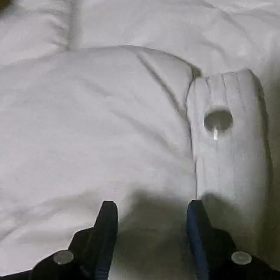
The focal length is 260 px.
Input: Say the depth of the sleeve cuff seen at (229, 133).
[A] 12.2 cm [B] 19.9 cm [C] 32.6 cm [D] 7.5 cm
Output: A
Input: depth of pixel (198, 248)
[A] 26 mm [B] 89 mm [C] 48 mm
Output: B
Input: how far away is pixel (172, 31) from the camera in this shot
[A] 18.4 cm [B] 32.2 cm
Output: A
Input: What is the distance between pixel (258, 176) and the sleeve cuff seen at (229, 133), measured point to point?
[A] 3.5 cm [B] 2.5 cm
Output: B
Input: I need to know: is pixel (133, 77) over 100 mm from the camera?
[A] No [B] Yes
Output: B
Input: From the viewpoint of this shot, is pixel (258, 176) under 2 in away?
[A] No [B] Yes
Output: A
